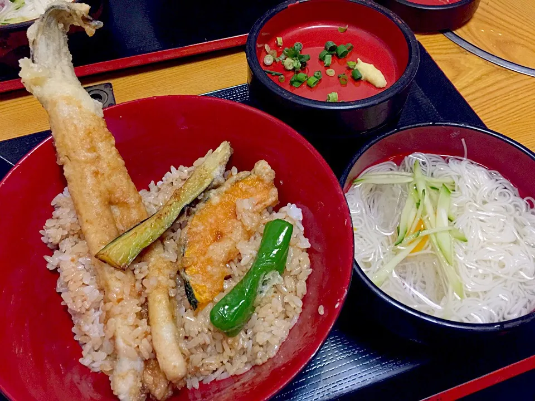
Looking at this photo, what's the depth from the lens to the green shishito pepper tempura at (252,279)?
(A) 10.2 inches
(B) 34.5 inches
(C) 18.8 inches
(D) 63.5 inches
A
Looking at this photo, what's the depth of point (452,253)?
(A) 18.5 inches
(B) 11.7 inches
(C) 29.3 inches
B
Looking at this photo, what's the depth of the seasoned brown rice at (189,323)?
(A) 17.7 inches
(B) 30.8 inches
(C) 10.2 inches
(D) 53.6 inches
C
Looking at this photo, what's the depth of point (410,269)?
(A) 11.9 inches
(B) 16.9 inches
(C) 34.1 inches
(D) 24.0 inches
A
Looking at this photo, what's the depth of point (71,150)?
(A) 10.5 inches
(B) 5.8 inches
A
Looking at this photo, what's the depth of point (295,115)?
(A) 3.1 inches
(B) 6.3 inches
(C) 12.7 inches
C
